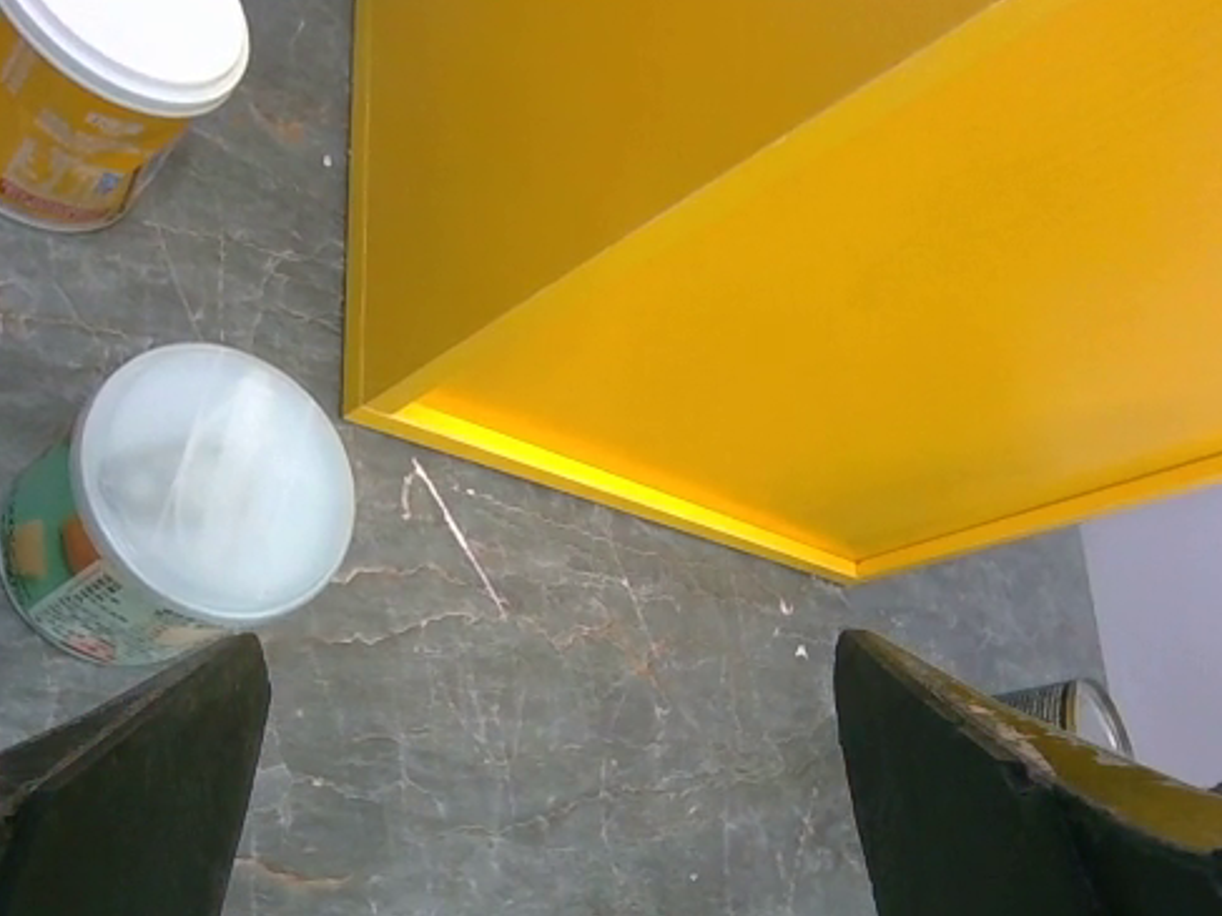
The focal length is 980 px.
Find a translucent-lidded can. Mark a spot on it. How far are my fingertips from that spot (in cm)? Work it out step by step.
Where the fingertips would meet: pixel (544, 649), depth ≈ 14.9 cm
Translucent-lidded can: pixel (189, 513), depth ≈ 21.8 cm
Ahead = object depth − fingertip depth = 21.8 − 14.9 = 6.9 cm
Right of the fingertips ≈ -8.0 cm
Down from the fingertips ≈ -2.1 cm
Total distance = √(ahead² + right² + down²) = √(6.9² + (-8.0)² + (-2.1)²) = 10.8 cm
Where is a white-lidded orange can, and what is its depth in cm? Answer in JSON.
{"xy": [96, 36], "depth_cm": 23.2}
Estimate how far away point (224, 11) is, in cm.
26.1
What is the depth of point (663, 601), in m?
0.445
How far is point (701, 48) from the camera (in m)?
0.252
